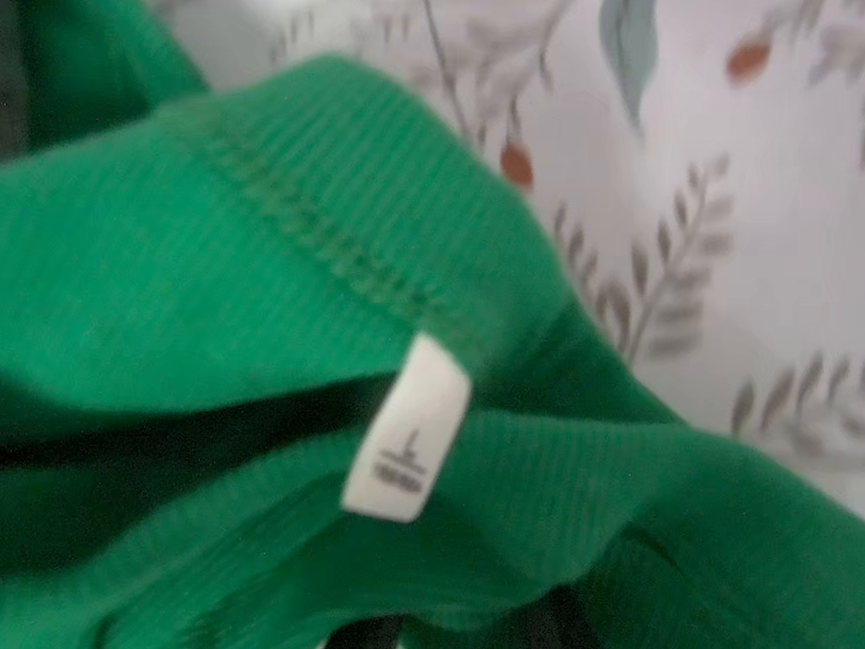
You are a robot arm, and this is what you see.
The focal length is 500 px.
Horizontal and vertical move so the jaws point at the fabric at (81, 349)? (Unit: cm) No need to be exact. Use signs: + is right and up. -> (-4, +6)
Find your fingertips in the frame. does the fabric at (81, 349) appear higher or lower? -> higher
